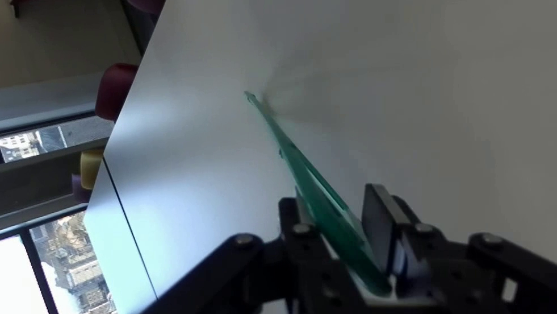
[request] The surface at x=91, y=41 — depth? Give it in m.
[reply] 2.71 metres
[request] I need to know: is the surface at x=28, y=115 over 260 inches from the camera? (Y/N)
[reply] N
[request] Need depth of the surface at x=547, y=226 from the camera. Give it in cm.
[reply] 29 centimetres
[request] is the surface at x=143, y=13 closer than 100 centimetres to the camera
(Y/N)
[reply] N
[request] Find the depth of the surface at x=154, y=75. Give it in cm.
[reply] 81 centimetres
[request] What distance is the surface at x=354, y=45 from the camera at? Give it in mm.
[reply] 374 millimetres
